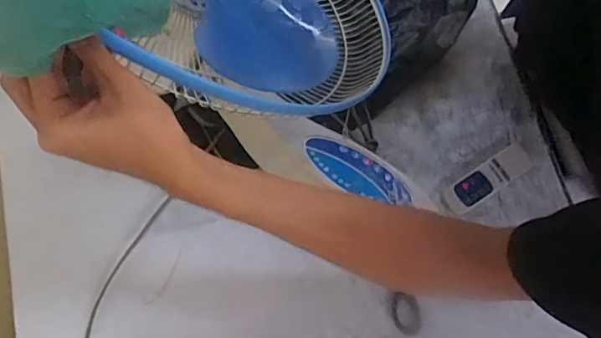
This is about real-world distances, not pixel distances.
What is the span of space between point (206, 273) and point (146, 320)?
8.5 centimetres

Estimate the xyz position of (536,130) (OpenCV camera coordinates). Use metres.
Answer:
(0.305, -0.049, 0.658)

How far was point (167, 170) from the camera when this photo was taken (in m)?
0.341

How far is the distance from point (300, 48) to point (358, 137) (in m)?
0.180

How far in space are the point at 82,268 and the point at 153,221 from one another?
4.97 inches

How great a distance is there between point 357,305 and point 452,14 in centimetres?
38.8

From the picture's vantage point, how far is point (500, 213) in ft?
2.022

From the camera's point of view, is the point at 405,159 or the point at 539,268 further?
the point at 405,159

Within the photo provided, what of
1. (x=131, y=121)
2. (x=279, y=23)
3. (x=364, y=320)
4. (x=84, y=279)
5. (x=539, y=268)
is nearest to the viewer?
(x=131, y=121)

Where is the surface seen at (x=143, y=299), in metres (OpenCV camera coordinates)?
(-0.184, 0.154, 0.598)

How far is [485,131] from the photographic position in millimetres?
654

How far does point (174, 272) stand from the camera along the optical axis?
1.980 ft

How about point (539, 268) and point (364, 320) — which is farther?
point (364, 320)

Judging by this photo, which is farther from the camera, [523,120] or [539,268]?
[523,120]

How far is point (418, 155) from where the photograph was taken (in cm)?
64.4

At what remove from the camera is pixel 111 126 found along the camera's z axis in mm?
327

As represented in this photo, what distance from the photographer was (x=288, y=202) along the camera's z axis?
365mm

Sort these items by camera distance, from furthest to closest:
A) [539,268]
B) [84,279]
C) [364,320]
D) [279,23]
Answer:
1. [84,279]
2. [364,320]
3. [279,23]
4. [539,268]

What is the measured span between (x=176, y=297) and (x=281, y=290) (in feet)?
0.406

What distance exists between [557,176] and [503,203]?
0.084 meters

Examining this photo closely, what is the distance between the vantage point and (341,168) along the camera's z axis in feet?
1.865

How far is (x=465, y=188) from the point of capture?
61.2cm

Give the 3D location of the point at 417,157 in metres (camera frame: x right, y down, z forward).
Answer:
(0.147, -0.014, 0.643)
